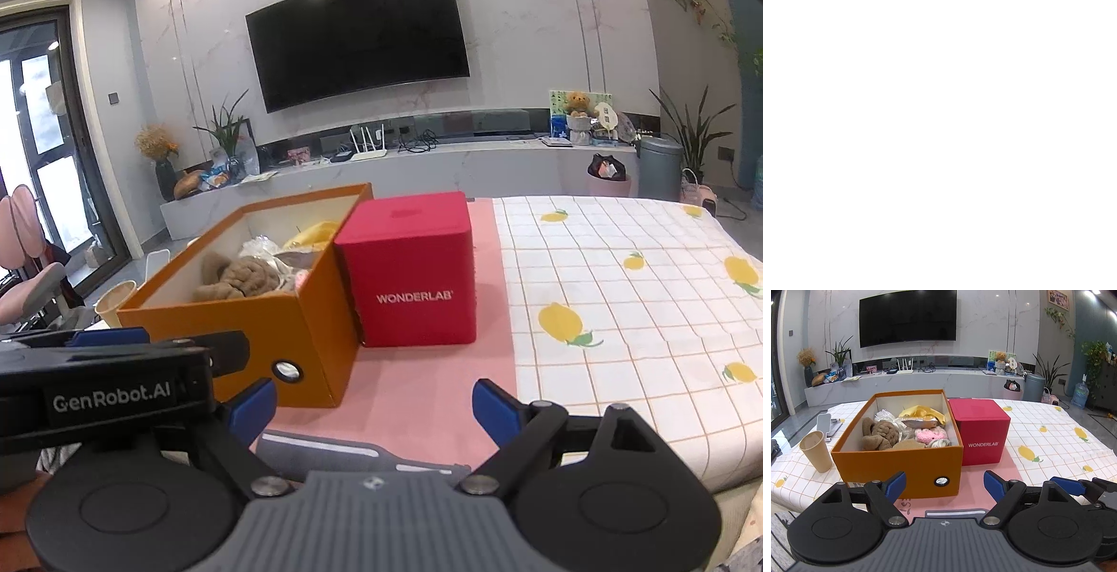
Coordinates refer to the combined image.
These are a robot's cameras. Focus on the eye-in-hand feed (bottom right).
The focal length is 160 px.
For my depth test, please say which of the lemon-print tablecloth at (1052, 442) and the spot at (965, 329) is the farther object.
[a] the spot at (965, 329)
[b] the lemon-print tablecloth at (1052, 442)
a
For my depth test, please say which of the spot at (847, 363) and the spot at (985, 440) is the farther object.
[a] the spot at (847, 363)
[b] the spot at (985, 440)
a
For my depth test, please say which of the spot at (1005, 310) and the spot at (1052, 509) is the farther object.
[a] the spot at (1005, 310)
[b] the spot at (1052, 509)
a
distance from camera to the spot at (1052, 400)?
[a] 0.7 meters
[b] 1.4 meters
b
